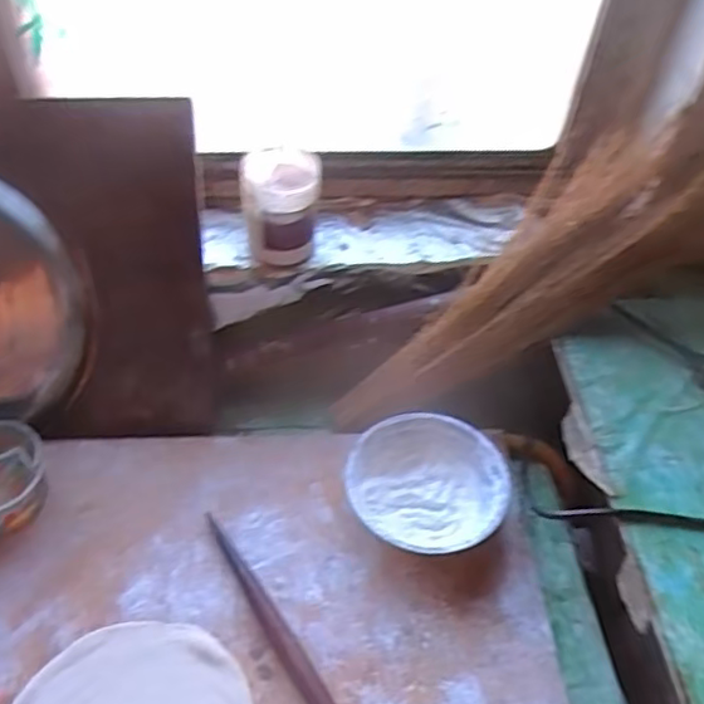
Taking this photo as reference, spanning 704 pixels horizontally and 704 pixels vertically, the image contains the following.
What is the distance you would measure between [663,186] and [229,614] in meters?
0.645

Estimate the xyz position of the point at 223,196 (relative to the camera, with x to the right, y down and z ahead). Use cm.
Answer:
(-15.8, -19.1, 88.8)

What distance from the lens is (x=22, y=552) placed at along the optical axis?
0.739 meters

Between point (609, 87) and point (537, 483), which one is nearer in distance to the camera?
point (609, 87)

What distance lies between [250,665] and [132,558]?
0.540 ft

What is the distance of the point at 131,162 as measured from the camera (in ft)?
2.548

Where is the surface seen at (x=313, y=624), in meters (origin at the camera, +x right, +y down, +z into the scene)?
(-0.037, 0.264, 0.707)

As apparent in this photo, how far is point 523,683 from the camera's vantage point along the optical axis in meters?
0.675

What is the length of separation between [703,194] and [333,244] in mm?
413

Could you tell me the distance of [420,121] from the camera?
33.33 inches

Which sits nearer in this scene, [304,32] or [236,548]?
[236,548]

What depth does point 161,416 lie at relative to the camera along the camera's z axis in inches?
33.85

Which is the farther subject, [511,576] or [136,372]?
[136,372]

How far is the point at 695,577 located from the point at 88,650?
1.811ft

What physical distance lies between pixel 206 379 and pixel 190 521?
6.62 inches

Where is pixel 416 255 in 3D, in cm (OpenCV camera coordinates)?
(7.9, -11.7, 87.5)

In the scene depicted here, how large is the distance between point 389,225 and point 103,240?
0.339 m

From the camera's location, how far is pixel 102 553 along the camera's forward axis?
0.744 m

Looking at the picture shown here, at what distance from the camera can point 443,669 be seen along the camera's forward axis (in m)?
0.679

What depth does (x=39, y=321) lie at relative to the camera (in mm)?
924

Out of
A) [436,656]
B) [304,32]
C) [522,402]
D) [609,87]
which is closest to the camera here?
[436,656]

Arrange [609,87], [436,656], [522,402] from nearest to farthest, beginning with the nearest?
[436,656], [609,87], [522,402]

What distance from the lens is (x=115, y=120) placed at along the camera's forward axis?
2.477ft
